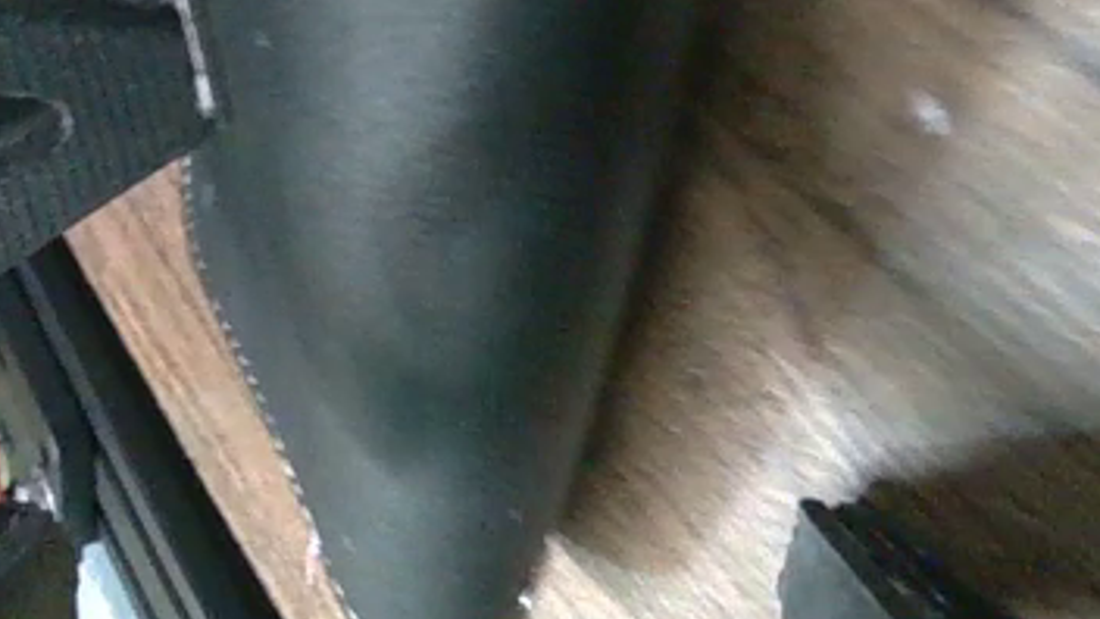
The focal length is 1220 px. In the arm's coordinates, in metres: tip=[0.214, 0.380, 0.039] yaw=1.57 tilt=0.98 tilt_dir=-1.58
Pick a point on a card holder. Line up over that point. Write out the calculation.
Card holder: pixel (420, 10)
Going straight down, the gripper lands at: (521, 531)
Error right in the picture ≈ 0.003 m
Error up in the picture ≈ 0.048 m
Picture right, in the arm's axes = (cos(yaw), sin(yaw)) = (cos(1.57), sin(1.57)) = (0.001, 1.000)
Picture up, in the arm's axes = (-sin(yaw), cos(yaw)) = (-1.000, 0.001)
Move = error right × picture right + error up × picture up = 0.003 × (0.001, 1.000) + 0.048 × (-1.000, 0.001) = (-0.048, 0.003) m
Goal = tip + move = (0.214, 0.380) + (-0.048, 0.003) = (0.166, 0.383) m
Length of the move = √((-0.048)² + 0.003²) = 0.048 m
Lined up already (within 0.02 m)? 0.048 ≥ 0.02, so no
